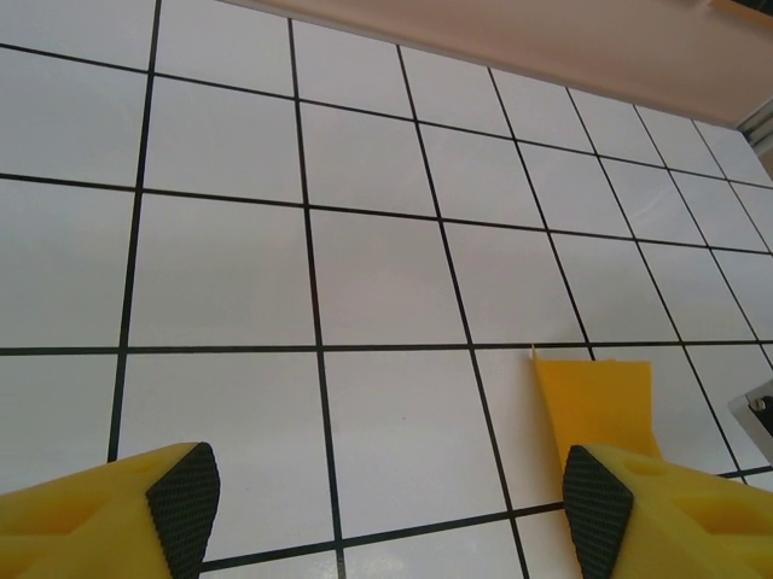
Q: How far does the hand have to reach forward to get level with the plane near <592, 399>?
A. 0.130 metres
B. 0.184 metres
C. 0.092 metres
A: B. 0.184 metres
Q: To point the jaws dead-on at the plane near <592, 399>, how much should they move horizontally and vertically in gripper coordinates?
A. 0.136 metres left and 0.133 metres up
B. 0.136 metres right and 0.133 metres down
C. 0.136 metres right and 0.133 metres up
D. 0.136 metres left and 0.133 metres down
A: B. 0.136 metres right and 0.133 metres down
